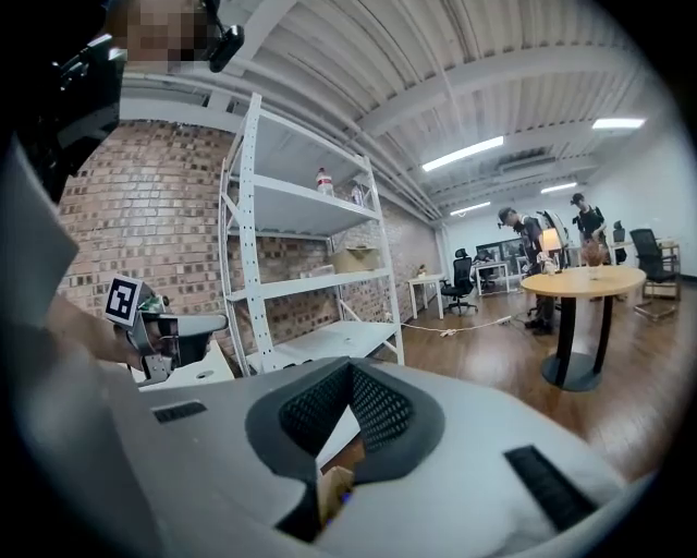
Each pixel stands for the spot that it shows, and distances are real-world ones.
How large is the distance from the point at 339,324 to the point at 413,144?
294.7cm

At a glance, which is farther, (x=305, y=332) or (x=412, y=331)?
(x=412, y=331)

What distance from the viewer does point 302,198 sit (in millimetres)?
713

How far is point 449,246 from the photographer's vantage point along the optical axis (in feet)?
16.469

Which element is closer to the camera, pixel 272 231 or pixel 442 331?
pixel 272 231

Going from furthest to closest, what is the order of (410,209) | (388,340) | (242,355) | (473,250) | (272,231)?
(473,250)
(410,209)
(388,340)
(272,231)
(242,355)

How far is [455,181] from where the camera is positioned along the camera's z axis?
336.9cm

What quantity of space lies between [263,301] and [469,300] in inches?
165.35

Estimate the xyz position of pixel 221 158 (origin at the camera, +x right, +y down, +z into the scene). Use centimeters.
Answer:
(-97.3, -87.8, 90.7)

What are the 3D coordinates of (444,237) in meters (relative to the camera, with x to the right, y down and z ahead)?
(3.245, -1.250, 5.065)

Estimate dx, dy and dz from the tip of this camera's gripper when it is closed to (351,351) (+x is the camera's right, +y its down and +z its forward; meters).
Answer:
(0.017, 0.370, 0.737)

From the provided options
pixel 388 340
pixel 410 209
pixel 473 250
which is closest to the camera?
pixel 388 340

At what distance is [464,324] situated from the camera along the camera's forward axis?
2.158m

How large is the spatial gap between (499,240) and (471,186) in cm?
202.5

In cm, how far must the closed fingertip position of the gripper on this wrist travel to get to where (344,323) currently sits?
137.9

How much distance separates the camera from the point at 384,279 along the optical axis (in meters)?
2.369

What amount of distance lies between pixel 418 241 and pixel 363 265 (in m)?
3.601

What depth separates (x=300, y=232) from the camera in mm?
1305

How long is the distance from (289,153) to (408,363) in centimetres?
213.4

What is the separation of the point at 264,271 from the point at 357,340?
81.3cm

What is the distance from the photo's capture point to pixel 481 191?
3393 mm

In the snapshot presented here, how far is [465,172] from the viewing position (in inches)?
115.72

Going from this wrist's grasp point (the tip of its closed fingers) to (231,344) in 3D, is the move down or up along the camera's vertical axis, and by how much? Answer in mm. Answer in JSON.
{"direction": "down", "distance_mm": 400}

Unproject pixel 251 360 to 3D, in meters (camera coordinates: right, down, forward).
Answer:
(-0.595, 0.523, 0.841)

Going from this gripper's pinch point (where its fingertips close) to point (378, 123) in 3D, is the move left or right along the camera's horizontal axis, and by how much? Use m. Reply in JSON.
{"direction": "right", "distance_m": 0.349}

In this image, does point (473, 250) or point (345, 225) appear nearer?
point (345, 225)

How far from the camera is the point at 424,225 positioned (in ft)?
15.870
